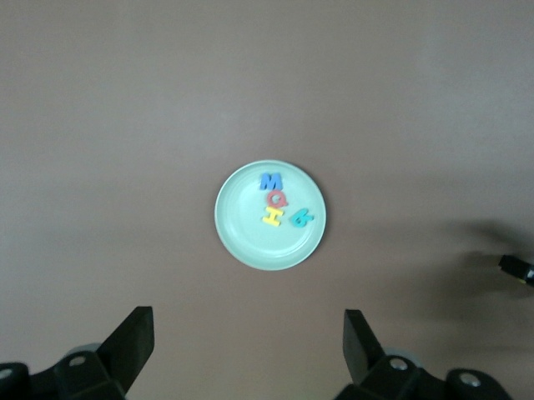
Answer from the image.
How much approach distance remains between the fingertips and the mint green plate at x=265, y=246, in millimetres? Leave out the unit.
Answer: 441
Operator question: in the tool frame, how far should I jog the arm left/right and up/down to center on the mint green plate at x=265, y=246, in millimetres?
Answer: right by 2, then down by 57
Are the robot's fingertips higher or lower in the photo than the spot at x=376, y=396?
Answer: higher
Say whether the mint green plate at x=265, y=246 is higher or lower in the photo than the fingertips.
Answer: higher
